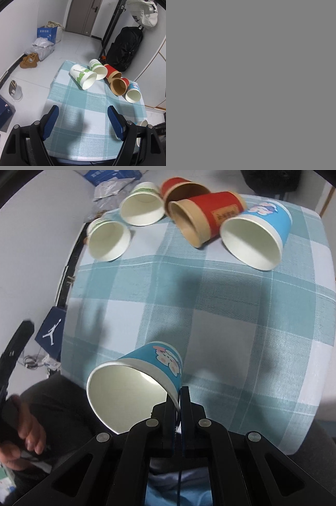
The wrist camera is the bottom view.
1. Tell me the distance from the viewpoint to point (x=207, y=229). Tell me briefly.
Close to 13.8 centimetres.
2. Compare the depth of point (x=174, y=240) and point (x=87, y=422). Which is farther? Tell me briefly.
Point (x=87, y=422) lies farther out.
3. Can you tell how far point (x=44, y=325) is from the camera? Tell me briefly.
Depth: 75.3 centimetres.
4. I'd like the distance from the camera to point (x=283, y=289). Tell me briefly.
Around 13.9 centimetres.
